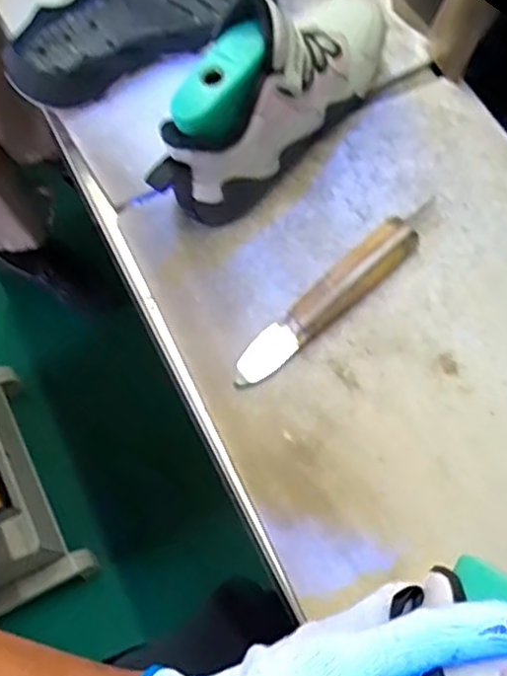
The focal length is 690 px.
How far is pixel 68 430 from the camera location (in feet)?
4.25

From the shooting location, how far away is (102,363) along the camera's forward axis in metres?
1.29

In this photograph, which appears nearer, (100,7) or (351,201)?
(351,201)

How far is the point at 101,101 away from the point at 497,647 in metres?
0.47

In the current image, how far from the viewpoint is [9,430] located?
3.593 feet

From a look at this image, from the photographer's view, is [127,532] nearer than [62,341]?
Yes

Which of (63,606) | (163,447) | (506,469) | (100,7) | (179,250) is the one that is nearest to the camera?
(506,469)

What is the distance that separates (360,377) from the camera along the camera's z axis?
17.98 inches

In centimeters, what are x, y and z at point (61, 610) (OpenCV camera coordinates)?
(-31.2, 44.3, 109.9)

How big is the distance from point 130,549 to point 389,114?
0.88 metres

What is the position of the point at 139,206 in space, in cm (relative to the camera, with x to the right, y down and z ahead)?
(-8.6, -9.8, 52.0)

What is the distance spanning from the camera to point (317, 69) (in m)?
0.48

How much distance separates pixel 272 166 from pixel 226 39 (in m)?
0.09

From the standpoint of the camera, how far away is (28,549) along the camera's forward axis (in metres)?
0.96

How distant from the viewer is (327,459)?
433 mm

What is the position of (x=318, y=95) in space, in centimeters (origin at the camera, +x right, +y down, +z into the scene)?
(4.4, -16.7, 48.3)

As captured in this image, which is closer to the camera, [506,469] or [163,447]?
[506,469]

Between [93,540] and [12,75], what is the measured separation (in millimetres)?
887

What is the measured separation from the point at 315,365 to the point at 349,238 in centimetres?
10.4

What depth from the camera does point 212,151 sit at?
1.429ft

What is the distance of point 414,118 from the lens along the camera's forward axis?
547 millimetres

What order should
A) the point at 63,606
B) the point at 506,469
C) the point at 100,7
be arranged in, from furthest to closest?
the point at 63,606 > the point at 100,7 > the point at 506,469

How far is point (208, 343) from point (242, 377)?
0.113 ft
